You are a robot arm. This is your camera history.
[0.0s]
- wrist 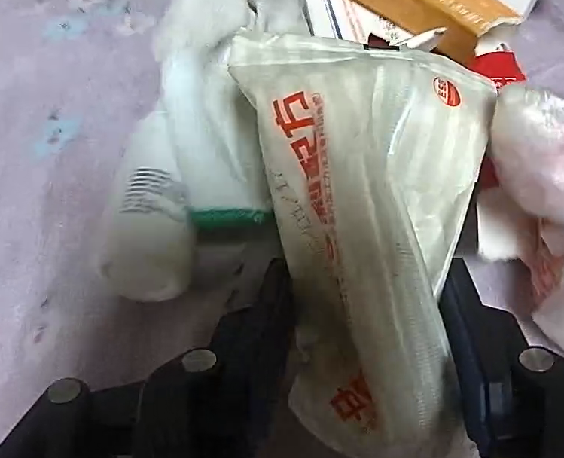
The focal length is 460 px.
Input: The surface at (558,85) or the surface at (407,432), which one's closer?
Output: The surface at (407,432)
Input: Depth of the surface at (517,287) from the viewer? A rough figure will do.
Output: 6 inches
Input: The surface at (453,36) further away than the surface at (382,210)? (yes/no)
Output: Yes
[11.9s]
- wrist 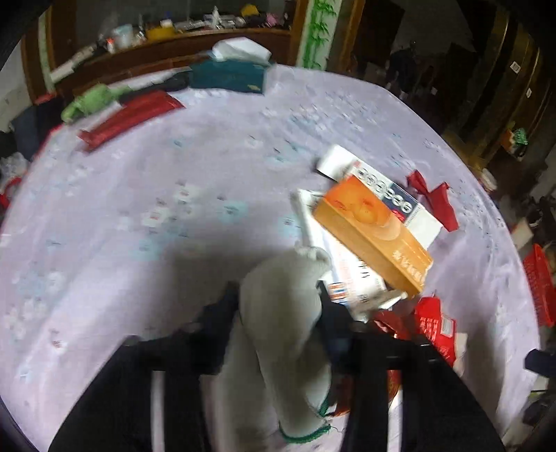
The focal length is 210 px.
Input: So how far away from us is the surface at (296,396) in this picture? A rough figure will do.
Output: 3 inches
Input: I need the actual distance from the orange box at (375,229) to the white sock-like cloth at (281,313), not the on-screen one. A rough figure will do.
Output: 4 inches
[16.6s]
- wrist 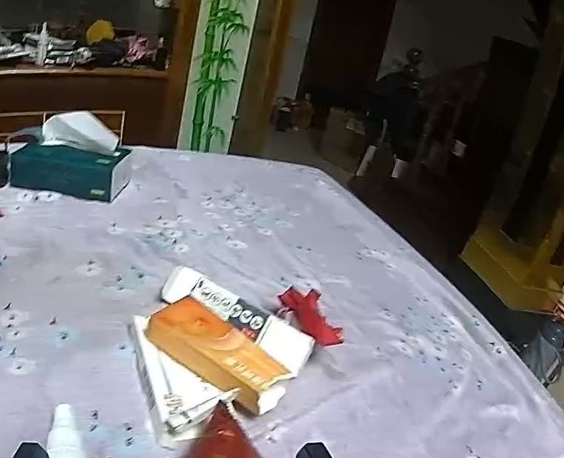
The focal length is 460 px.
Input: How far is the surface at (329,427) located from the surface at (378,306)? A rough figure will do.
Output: 8 inches
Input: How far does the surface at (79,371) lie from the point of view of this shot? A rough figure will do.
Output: 11 inches
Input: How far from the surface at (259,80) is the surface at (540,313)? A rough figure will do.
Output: 74 inches
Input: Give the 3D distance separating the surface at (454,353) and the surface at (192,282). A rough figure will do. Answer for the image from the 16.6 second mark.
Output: 11 inches
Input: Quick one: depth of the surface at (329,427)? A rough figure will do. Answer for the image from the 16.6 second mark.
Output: 12 inches
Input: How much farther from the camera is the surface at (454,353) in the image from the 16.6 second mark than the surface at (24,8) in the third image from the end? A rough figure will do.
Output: 9 inches
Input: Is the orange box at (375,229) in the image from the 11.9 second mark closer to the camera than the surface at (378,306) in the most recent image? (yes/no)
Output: Yes
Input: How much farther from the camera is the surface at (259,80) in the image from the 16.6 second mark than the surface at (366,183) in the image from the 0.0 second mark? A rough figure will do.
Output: 47 inches
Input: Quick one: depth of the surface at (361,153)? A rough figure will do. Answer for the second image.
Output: 10 inches
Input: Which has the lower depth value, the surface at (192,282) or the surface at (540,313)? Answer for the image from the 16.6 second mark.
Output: The surface at (192,282)
